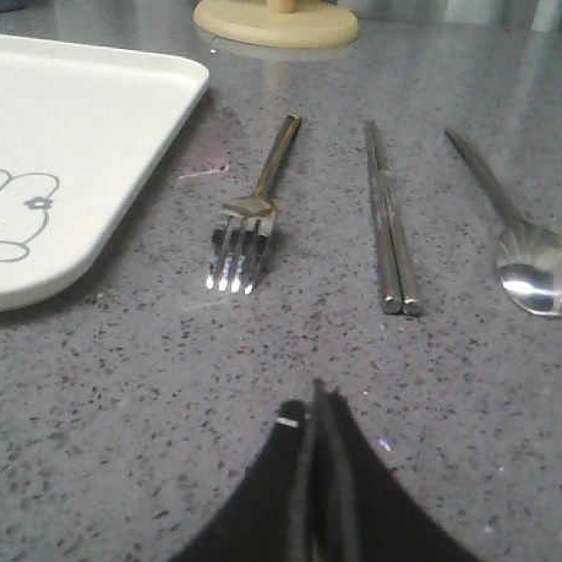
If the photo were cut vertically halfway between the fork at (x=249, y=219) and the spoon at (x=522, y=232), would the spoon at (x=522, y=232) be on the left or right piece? right
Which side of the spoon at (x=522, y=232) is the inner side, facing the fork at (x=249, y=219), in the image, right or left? left
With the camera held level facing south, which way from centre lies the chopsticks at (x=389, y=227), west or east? west
